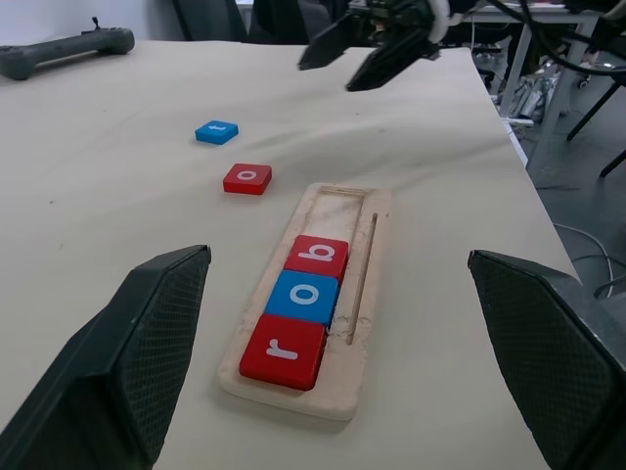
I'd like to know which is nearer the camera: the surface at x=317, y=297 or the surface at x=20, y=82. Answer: surface at x=317, y=297
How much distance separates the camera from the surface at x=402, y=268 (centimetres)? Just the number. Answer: 20.2
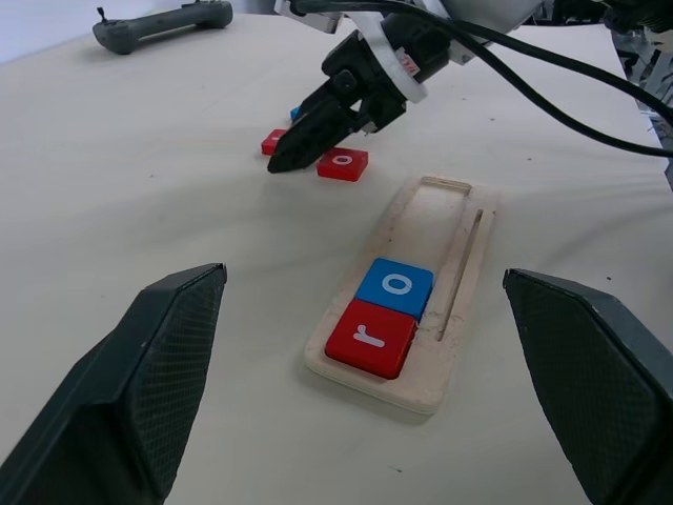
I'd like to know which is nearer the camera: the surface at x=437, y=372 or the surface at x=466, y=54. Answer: surface at x=437, y=372
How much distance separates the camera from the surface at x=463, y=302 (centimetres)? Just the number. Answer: 17.8
